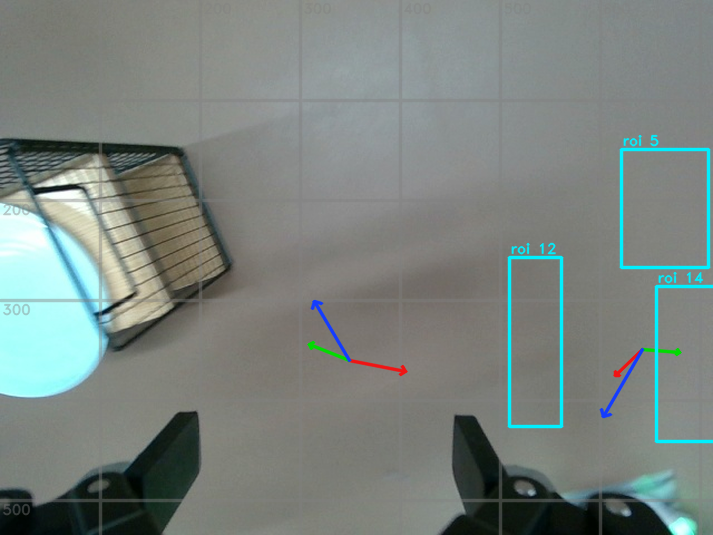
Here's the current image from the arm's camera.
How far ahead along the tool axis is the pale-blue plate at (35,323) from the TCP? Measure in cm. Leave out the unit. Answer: 23.2
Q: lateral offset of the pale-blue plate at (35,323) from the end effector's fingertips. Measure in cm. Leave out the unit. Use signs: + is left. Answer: 28.6
